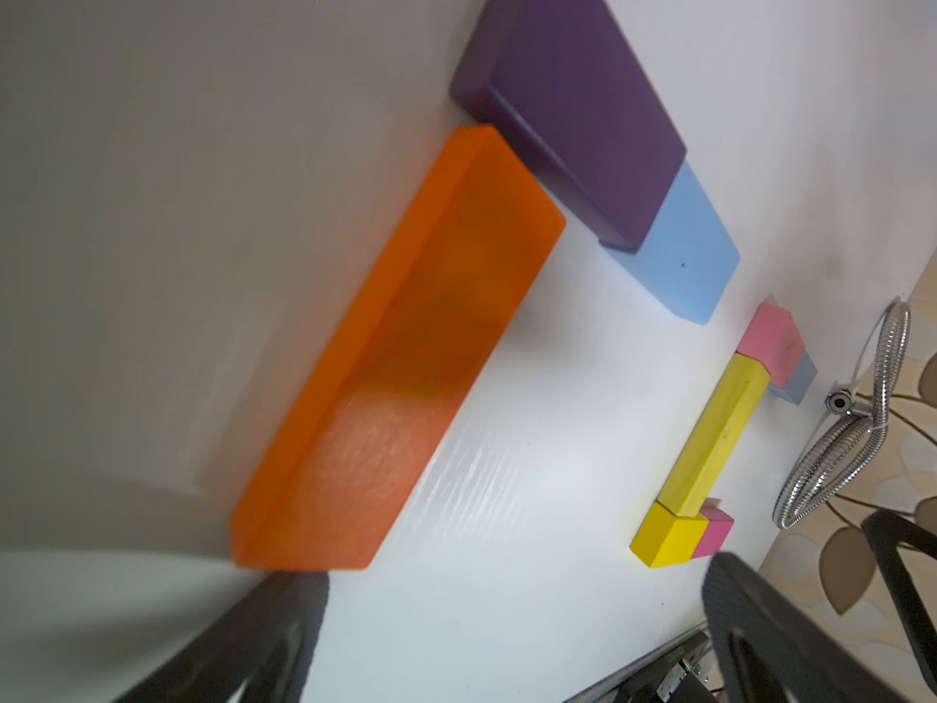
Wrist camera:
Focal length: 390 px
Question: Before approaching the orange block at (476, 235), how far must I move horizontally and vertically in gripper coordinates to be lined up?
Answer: Left: 8 millimeters, up: 72 millimeters

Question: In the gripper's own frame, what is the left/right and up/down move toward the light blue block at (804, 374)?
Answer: Right: 193 millimeters, down: 44 millimeters

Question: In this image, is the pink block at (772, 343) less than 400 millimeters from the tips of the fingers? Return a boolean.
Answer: True

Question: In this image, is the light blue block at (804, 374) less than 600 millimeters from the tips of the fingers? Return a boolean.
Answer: True

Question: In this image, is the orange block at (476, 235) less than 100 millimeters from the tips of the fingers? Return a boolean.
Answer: True

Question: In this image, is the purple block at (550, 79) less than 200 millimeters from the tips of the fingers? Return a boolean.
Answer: True

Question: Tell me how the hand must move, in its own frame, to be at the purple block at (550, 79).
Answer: Right: 6 millimeters, up: 97 millimeters, forward: 26 millimeters

